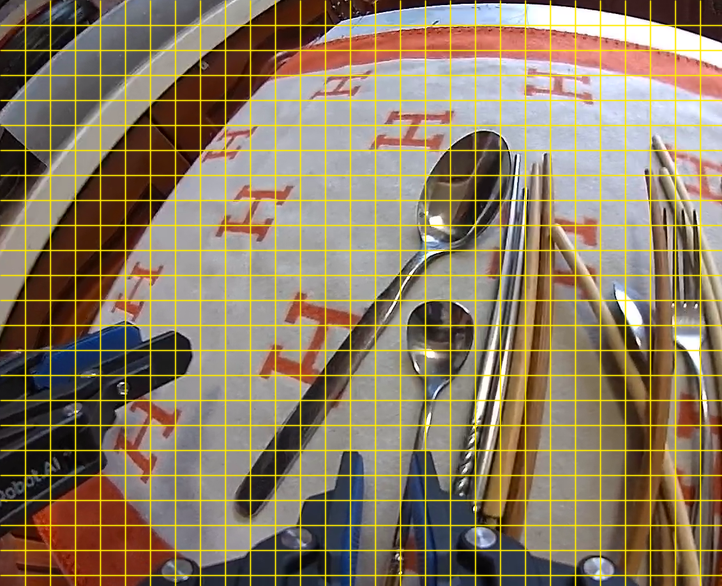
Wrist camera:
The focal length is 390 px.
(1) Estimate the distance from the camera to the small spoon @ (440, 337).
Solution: I'd say 0.146 metres.
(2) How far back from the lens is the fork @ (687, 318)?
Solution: The depth is 0.114 metres.
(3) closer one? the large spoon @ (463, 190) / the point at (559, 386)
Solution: It looks like the point at (559, 386) is nearer.
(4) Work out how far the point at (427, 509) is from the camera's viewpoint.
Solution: 0.084 metres, roughly.
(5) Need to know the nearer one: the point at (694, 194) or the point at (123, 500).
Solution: I'd say the point at (694, 194).
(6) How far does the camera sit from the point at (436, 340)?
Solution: Roughly 0.147 metres.
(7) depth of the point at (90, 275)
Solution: Roughly 0.339 metres from the viewpoint.
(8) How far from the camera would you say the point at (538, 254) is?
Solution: About 0.152 metres from the camera.
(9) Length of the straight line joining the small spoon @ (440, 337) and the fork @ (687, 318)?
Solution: Roughly 0.103 metres in a straight line.
